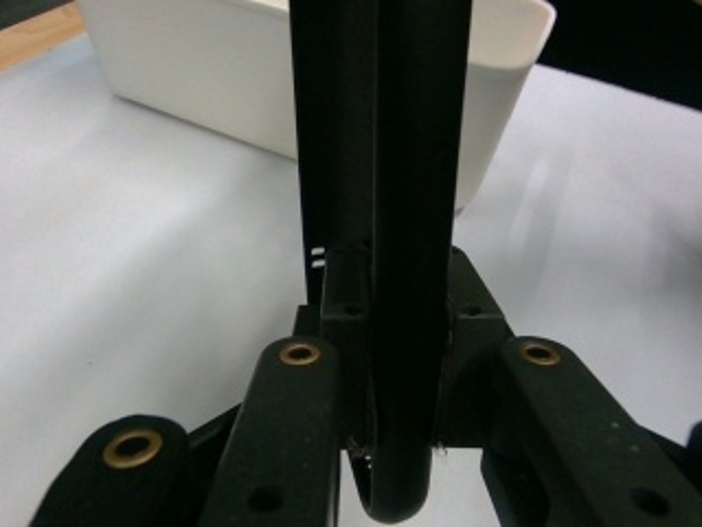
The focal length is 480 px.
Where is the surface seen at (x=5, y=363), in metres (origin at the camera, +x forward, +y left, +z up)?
(0.197, 0.145, -0.042)

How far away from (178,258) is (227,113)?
0.336ft

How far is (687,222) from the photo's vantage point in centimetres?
29.5

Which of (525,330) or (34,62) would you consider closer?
(525,330)

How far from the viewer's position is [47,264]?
232 millimetres

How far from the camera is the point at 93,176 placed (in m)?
0.277

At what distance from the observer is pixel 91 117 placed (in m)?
0.315

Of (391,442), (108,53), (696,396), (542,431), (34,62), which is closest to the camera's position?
(542,431)

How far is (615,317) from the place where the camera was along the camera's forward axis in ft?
0.792

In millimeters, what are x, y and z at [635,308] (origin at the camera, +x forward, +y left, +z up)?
(246, -147, -23)

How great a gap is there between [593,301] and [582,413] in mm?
209

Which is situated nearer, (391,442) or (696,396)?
(391,442)

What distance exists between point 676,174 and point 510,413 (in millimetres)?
339

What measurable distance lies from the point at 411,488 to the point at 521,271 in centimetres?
19.1

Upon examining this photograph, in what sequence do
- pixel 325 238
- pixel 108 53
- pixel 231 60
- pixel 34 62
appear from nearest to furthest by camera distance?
pixel 325 238, pixel 231 60, pixel 108 53, pixel 34 62

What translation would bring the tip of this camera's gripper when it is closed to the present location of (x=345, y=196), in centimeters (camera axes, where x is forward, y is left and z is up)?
(0.2, 1.0, 2.4)

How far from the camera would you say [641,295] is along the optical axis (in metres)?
0.253

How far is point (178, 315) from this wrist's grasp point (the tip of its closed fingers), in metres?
0.139

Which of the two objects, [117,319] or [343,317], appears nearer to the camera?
[343,317]

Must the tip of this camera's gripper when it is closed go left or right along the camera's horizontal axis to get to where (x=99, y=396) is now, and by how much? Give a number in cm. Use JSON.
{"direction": "left", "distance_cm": 11.1}

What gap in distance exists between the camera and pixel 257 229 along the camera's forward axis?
0.260 metres

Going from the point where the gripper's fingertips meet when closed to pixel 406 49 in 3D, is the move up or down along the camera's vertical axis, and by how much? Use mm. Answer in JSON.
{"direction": "up", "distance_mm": 32}

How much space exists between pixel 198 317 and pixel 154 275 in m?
0.035

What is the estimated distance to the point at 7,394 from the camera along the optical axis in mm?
189

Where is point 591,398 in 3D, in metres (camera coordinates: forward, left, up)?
(0.063, -0.032, -0.018)

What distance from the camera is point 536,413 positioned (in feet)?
0.201

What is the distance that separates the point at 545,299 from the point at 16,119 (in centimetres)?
34.4
